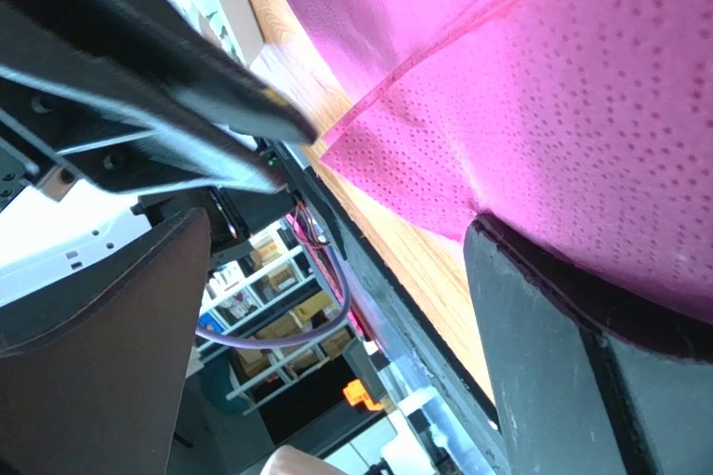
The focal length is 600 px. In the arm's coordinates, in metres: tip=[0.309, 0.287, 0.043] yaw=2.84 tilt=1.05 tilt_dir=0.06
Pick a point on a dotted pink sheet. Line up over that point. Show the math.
Dotted pink sheet: pixel (657, 89)
Spot straight below the gripper: (400, 181)
Error right in the picture: about 0.026 m
Error up in the picture: about 0.080 m
Picture right, in the arm's axes = (cos(yaw), sin(yaw)) = (cos(2.84), sin(2.84)) = (-0.955, 0.297)
Picture up, in the arm's axes = (-sin(yaw), cos(yaw)) = (-0.297, -0.955)
Move = error right * picture right + error up * picture up = 0.026 * (-0.955, 0.297) + 0.080 * (-0.297, -0.955) = (-0.049, -0.069) m
New position = tip + move = (0.309, 0.287) + (-0.049, -0.069) = (0.260, 0.218) m
Length of the move = sqrt((-0.049)^2 + (-0.069)^2) = 0.085 m
Lined up already (within 0.02 m)? 0.085 >= 0.02, so no
